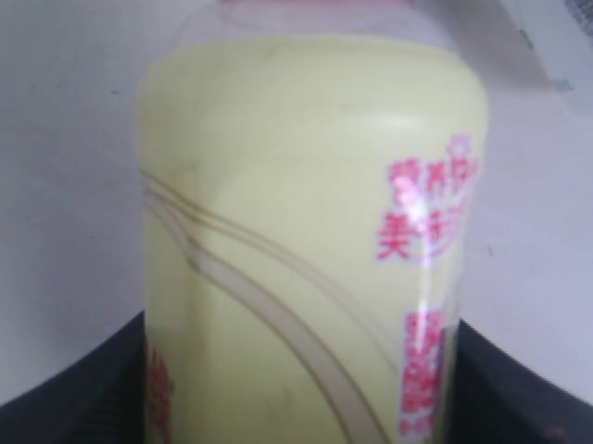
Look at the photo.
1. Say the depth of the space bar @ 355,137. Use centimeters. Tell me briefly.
I can't spot any space bar.
2. Tell me the distance between the camera and the surface at 297,96. Use centimeters. Tell me briefly.
Looks like 7.0 cm.
3. I need to know: is the surface at 135,239 nearer the camera than the yellow bottle @ 306,231 is?
No
